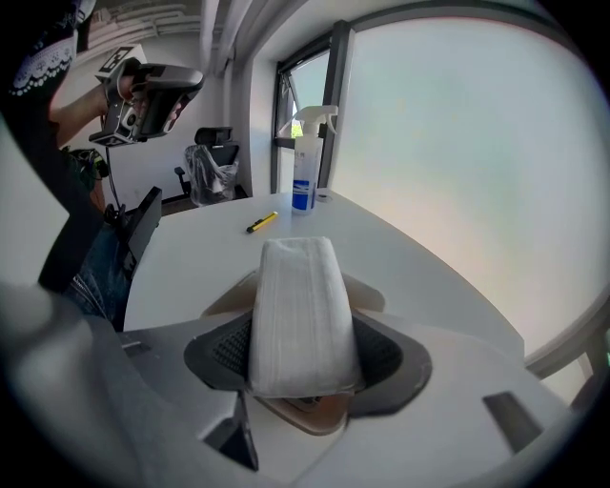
Which is closer to where the photo was taken from, the pack at (298, 305) or point (182, 290)?
The pack at (298, 305) is closest.
Depth ordering question: point (334, 314) in front of point (292, 112) relative to the camera?
yes
So how far away from us is point (210, 120) in this picture?
It's about 153.2 cm away.
whats closer to the camera point (333, 216) or point (357, 164)
The nearer one is point (333, 216).
How far does the camera sit from point (265, 306)?
The depth is 7.7 cm.
Estimate the true distance between point (357, 164) and the pack at (298, 305).
About 88.4 cm apart.
Report the point-to-point distance between point (182, 290) and point (292, 112).
184.1 cm or so.
